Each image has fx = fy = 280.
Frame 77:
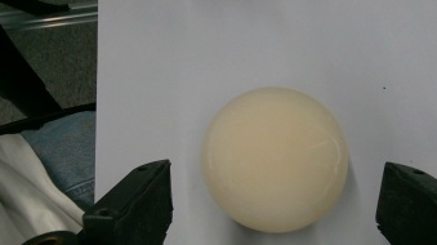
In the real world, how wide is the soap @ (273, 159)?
approximately 61 mm
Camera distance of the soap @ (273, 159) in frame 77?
approximately 114 mm
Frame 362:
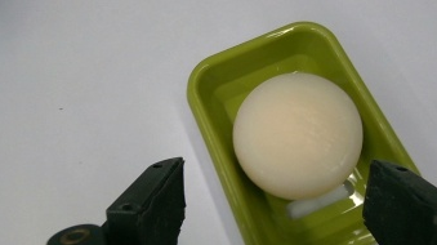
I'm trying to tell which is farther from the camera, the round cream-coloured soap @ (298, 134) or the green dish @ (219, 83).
the green dish
